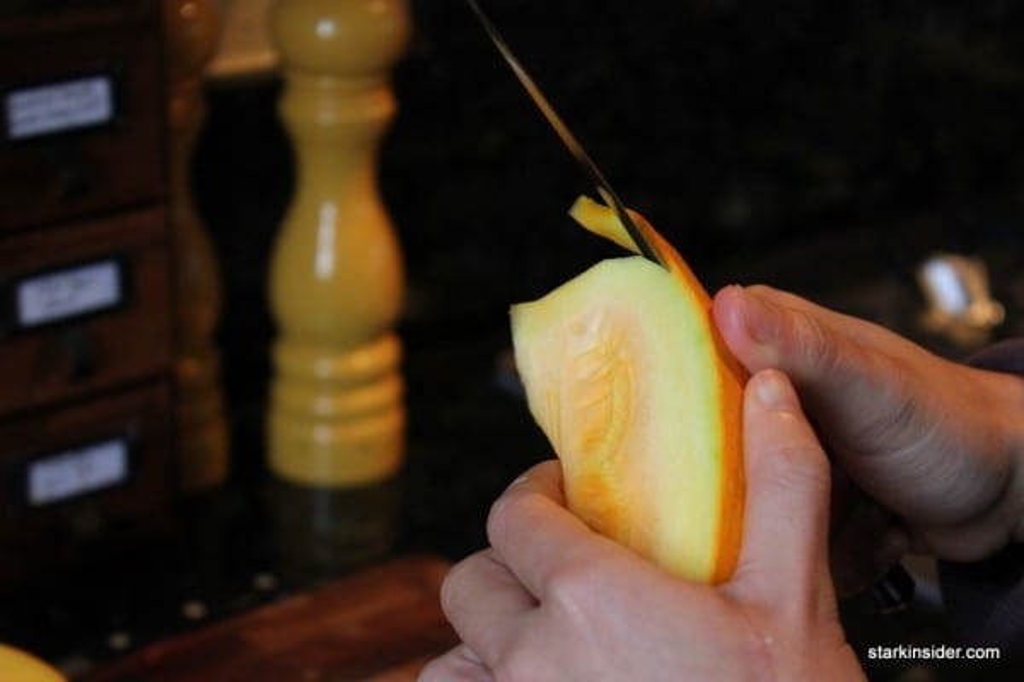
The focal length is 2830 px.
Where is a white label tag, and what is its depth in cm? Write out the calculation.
Position in the image: (69, 294)
Edges: (17, 307), (120, 278)
Apparent span = √((120 - 17)² + (307 - 278)²) = 107 px
Actual span ≈ 5.2 cm
Distance from the camera = focal length × actual span / apparent span = 2830 × 5.2 / 107 = 137.5 cm
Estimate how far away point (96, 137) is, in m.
1.367
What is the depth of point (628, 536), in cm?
99.1
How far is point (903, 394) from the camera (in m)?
1.108
